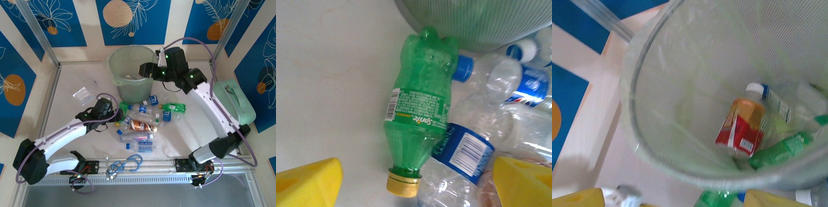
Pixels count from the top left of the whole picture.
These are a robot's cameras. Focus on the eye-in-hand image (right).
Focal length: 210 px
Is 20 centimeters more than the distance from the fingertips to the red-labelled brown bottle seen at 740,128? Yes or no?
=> No.
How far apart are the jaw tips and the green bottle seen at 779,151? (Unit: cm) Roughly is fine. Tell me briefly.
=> The separation between the fingertips and the green bottle seen at 779,151 measures 32 centimeters.
